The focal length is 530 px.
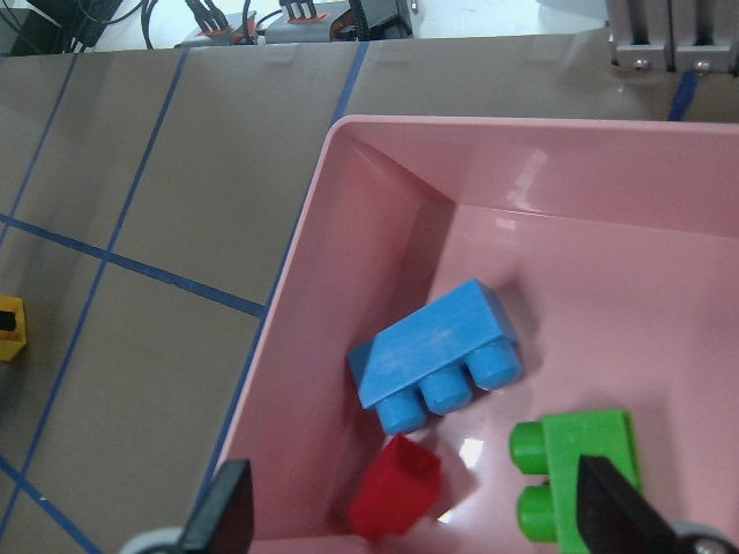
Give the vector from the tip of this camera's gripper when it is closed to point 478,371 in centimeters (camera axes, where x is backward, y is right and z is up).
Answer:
(-13.4, 4.5, 0.6)

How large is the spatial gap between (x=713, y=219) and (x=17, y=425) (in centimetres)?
64.8

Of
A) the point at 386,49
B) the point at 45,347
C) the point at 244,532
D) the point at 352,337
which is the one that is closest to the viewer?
the point at 244,532

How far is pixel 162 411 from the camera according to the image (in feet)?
1.493

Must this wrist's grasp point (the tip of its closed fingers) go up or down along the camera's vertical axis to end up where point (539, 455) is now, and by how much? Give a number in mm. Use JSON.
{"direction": "down", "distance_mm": 30}

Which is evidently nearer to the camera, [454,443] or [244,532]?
[244,532]

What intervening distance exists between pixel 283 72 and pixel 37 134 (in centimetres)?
42.7

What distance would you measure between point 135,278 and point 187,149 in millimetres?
137

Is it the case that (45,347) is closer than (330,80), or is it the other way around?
(330,80)

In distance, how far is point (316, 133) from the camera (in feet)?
1.453

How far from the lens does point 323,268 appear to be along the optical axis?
0.997 feet

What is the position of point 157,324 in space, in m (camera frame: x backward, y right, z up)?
(-0.486, -0.199, -0.047)

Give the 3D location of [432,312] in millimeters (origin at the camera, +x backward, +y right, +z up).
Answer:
(-312, 33, -23)

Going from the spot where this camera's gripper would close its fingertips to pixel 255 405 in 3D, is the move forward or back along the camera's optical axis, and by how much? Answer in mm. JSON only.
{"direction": "forward", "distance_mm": 121}

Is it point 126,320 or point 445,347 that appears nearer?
point 445,347

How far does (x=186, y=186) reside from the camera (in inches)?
20.24

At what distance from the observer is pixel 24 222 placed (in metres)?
0.662

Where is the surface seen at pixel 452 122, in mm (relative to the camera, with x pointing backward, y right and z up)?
(-252, 36, 71)

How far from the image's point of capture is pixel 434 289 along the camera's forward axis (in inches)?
13.73

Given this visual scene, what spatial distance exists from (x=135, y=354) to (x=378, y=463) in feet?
0.940

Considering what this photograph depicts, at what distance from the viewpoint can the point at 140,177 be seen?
1.832 ft

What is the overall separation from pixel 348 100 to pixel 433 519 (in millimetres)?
314

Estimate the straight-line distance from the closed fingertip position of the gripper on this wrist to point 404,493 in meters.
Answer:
0.151

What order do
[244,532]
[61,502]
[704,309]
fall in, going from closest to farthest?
[244,532] → [704,309] → [61,502]

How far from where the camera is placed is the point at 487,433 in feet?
1.018

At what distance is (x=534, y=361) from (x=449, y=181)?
117 millimetres

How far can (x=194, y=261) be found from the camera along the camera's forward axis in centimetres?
48.1
